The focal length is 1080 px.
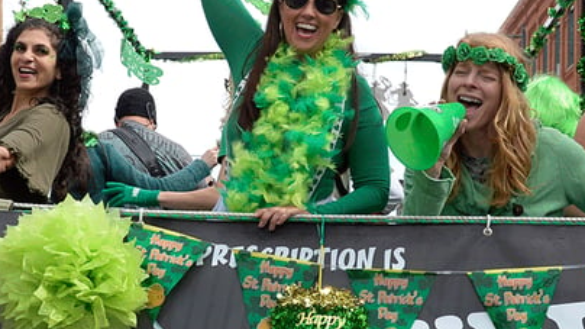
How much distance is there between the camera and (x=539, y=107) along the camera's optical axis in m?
5.81

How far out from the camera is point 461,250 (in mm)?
3030

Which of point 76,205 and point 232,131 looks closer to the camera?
point 76,205

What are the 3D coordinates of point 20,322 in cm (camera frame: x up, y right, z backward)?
(-41, -71, -288)

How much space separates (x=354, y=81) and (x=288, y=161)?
0.36m

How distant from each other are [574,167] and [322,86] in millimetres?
824

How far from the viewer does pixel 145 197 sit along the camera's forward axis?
4.54m

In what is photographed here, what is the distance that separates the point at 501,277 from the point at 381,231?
0.36 metres

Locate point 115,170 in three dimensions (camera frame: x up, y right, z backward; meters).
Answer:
(-0.03, -0.80, -4.93)

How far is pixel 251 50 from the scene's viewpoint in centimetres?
360

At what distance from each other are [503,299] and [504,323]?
0.22 feet

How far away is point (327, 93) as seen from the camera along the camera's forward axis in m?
3.33

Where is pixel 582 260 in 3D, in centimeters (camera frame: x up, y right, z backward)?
(-27, 82, -303)

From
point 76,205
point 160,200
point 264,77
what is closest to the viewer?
point 76,205

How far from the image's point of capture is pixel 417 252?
3.03 meters

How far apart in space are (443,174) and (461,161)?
0.23 m

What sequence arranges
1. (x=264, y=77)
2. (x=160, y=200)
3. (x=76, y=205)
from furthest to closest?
(x=160, y=200) > (x=264, y=77) > (x=76, y=205)

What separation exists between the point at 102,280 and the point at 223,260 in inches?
14.3

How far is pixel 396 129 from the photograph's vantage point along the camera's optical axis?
2964 mm

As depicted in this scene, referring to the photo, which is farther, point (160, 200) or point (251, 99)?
point (160, 200)

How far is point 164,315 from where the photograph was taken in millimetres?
2987

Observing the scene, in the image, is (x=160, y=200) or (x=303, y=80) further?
(x=160, y=200)

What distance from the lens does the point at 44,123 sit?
3609mm
